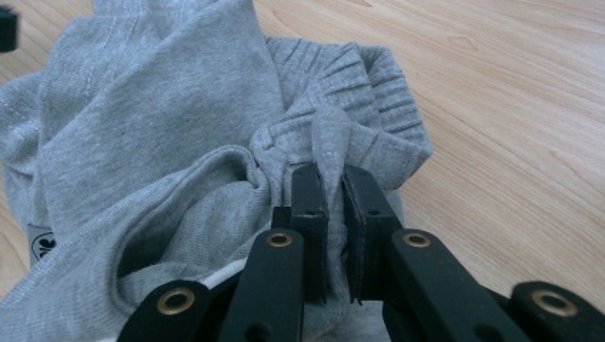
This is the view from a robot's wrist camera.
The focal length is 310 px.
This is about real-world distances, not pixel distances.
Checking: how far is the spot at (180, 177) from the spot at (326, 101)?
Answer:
7.0 cm
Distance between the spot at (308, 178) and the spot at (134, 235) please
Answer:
5.4 cm
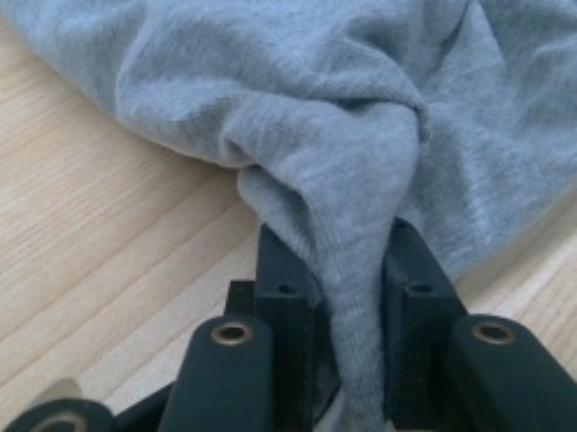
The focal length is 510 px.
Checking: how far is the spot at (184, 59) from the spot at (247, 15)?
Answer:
1.6 cm
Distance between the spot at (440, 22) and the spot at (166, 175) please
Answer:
8.3 cm
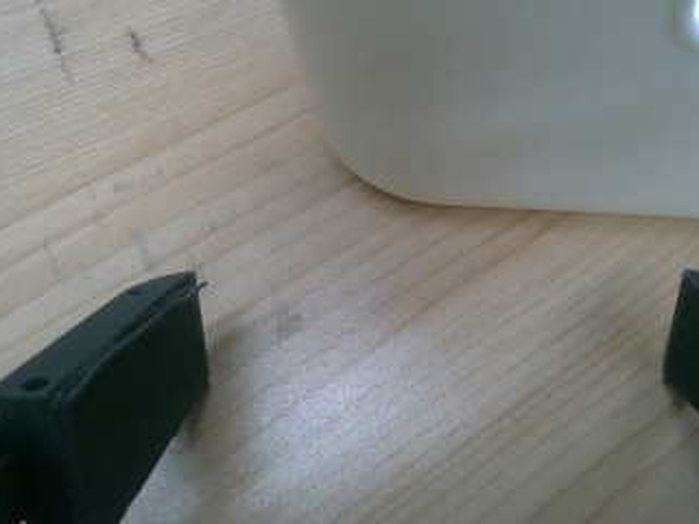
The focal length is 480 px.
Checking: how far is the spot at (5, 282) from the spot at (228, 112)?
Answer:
6.7 cm
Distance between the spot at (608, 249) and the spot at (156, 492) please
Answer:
10.9 cm
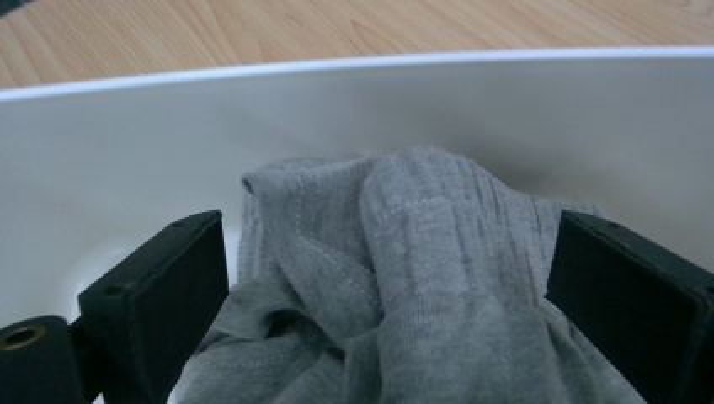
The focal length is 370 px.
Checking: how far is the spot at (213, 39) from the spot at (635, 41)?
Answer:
26.1 cm
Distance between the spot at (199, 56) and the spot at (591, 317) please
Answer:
23.4 cm
